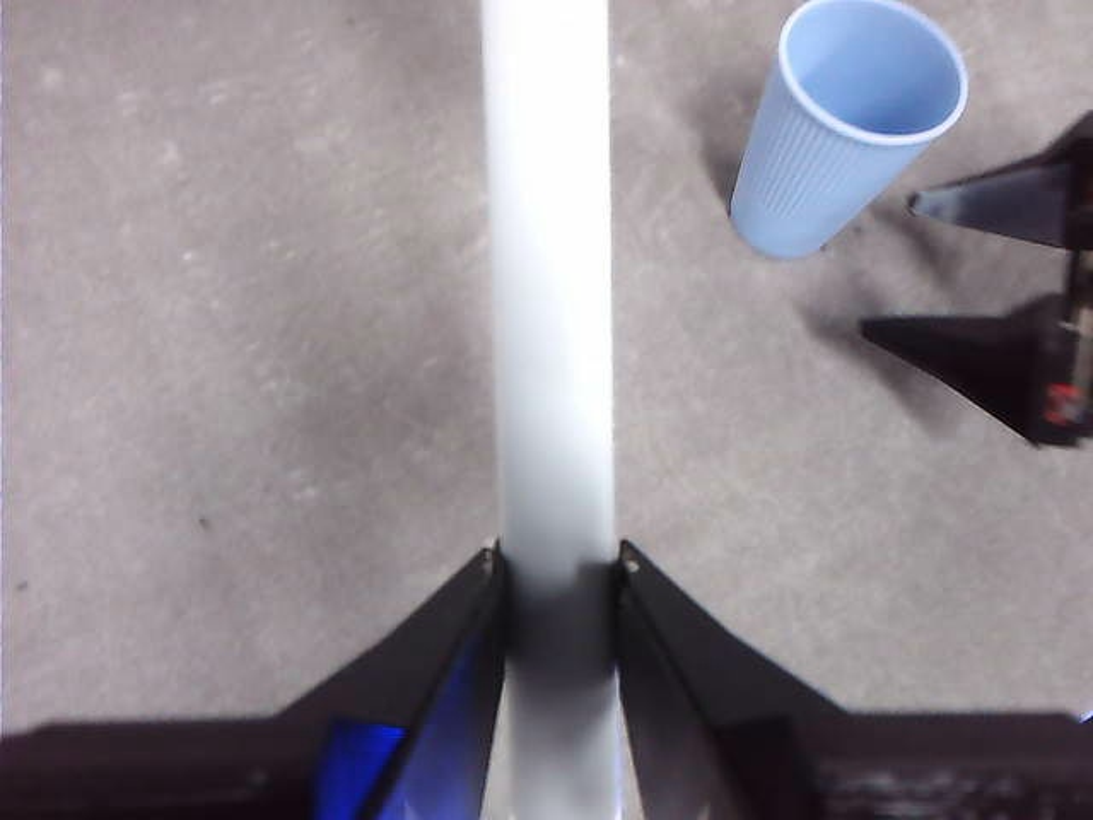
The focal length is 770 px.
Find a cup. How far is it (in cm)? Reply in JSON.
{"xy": [866, 84], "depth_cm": 37.0}
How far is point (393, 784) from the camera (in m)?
0.074
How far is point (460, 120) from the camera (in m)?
0.430
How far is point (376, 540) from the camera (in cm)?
33.6
